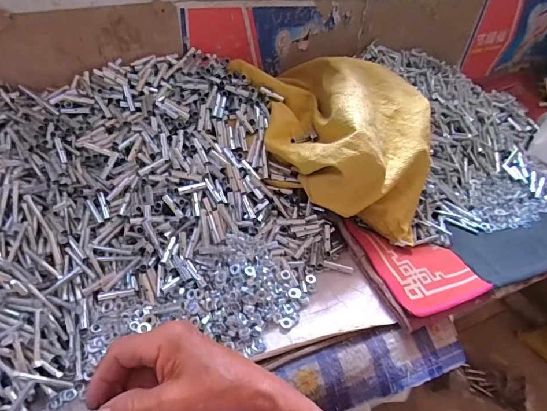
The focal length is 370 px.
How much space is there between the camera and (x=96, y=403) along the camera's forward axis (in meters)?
0.274

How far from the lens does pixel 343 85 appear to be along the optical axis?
21.94 inches

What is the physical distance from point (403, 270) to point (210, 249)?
0.265 meters

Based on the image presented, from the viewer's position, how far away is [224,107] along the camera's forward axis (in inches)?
23.87

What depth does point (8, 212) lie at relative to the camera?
47.3 cm

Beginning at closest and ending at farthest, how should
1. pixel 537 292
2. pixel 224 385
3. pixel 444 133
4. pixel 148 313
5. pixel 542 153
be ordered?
pixel 224 385 → pixel 148 313 → pixel 444 133 → pixel 542 153 → pixel 537 292

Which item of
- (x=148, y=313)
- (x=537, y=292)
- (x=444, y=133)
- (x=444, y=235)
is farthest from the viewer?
(x=537, y=292)

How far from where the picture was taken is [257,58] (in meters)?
0.710

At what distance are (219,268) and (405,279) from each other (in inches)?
9.77

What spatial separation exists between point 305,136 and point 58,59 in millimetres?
404

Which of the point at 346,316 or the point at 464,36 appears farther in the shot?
the point at 464,36

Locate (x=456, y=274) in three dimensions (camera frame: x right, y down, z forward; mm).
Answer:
(257, 97, 521)

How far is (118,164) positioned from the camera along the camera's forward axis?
1.759 feet

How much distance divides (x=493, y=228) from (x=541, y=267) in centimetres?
10.1

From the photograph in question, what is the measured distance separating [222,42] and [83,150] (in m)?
0.309

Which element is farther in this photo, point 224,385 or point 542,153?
point 542,153

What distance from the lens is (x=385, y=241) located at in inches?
21.58

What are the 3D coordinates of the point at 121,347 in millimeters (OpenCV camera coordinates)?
(-113, 106, 275)

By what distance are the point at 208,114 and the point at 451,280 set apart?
0.437 metres

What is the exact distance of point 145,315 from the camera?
439 mm

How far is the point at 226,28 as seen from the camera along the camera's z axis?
656 millimetres

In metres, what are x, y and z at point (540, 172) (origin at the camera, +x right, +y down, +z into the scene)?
(0.509, -0.062, 0.710)

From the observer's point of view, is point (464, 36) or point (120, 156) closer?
point (120, 156)
